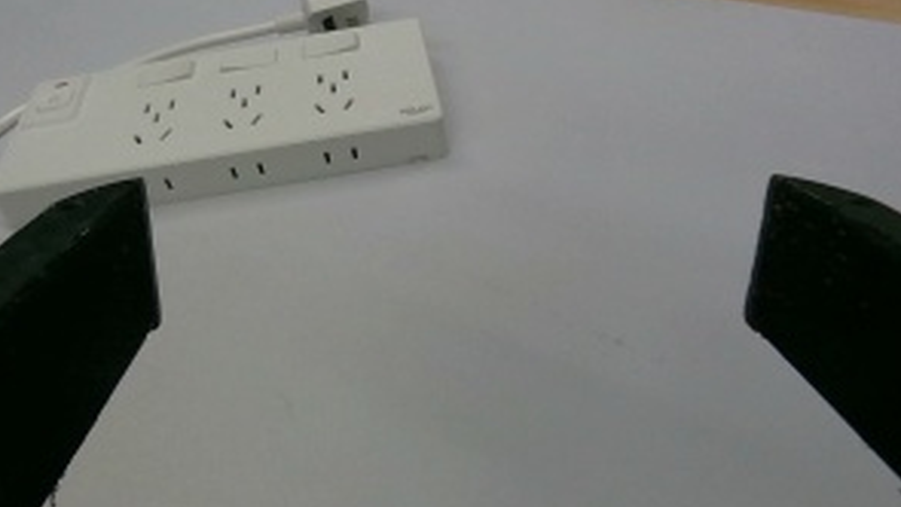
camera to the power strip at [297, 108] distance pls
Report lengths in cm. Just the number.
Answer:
31
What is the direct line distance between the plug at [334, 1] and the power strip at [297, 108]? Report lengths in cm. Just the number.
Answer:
8
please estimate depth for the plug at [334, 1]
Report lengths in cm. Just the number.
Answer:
37
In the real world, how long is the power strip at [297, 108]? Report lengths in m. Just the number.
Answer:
0.21
